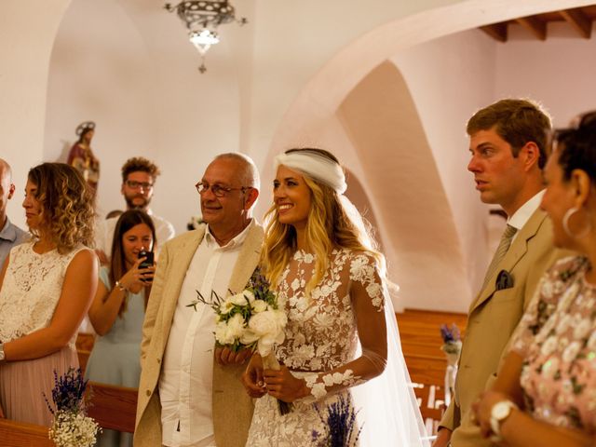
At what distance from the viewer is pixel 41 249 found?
3785 mm

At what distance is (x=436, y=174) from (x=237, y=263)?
8.27 metres

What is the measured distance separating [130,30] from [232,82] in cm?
144

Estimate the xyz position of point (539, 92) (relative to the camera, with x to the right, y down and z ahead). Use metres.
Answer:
(3.51, -1.90, 12.84)

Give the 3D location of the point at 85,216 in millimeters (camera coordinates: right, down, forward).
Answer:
(-911, -30, 3779)

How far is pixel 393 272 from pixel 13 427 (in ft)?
31.6

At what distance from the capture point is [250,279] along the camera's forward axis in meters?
3.26

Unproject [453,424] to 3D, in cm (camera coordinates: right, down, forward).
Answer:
(48, 61, 270)

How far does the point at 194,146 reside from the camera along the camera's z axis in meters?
8.16

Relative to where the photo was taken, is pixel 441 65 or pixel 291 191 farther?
pixel 441 65

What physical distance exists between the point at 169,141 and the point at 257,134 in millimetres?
1328

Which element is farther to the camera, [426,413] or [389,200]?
[389,200]

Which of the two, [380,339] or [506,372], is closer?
[506,372]

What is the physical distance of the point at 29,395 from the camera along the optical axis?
370cm

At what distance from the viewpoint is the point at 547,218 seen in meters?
2.40

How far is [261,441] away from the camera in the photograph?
9.70ft

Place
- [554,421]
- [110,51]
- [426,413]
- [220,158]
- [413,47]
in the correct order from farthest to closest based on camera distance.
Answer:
[413,47] > [110,51] > [426,413] > [220,158] > [554,421]

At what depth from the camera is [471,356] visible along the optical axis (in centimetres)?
252

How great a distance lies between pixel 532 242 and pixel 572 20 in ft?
32.4

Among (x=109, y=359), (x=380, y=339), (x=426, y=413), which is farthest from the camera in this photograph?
(x=426, y=413)

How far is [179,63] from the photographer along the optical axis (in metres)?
8.21

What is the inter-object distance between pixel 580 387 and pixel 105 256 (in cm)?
403

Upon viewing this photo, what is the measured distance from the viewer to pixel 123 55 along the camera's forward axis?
848 centimetres
